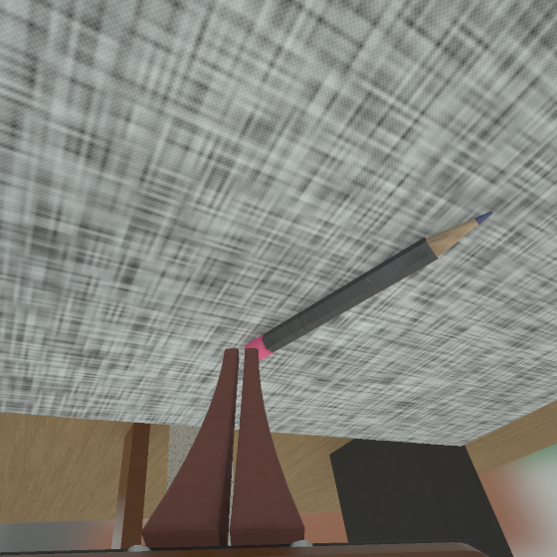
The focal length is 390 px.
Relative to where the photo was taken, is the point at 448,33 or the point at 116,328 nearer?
the point at 448,33

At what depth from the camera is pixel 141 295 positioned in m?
0.171

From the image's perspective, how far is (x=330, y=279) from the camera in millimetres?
181

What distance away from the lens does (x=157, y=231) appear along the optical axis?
14.6cm

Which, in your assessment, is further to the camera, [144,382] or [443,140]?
[144,382]

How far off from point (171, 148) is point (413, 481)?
286.1cm

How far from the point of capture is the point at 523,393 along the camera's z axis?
32.3 centimetres

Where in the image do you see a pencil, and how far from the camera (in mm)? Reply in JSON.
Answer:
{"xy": [363, 287], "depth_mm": 175}

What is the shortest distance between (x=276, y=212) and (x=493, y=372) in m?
0.226

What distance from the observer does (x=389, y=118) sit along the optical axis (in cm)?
12.5

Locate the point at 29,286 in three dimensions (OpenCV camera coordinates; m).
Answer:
(-0.100, 0.003, 0.158)

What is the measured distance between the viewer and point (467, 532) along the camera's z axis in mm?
2313

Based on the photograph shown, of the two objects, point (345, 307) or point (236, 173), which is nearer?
point (236, 173)

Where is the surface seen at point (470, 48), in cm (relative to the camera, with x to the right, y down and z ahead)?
(5.5, -6.6, 11.3)

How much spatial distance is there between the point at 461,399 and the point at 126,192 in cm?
29.5

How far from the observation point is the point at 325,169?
0.447ft

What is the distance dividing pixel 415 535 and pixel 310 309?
2.816 metres

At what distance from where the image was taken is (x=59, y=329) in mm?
181
